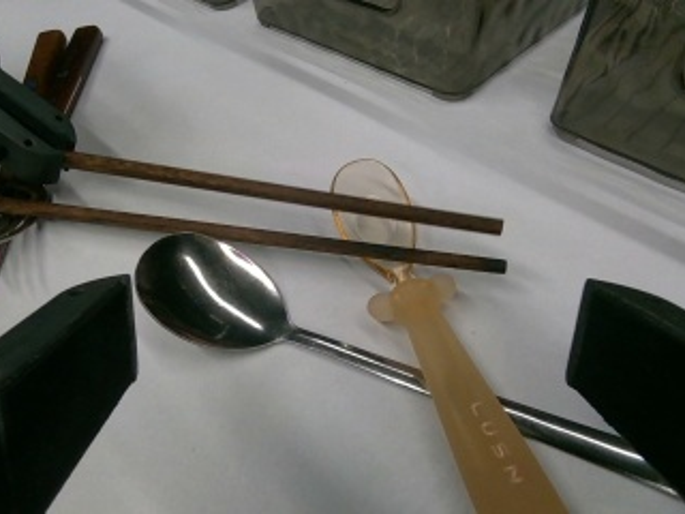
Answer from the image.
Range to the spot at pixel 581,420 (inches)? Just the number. 4.9
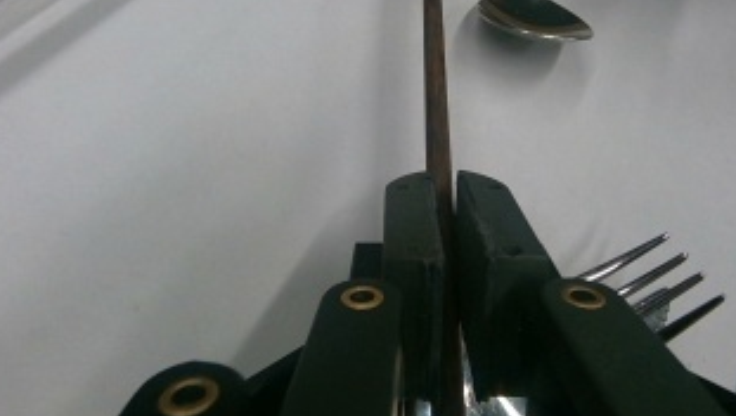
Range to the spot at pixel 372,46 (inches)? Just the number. 6.2
